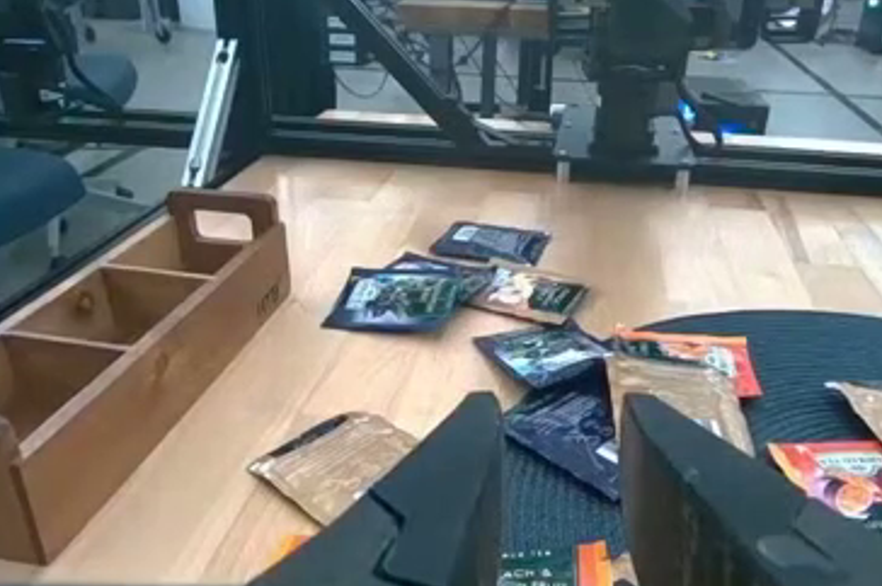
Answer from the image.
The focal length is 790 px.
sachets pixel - 669,371
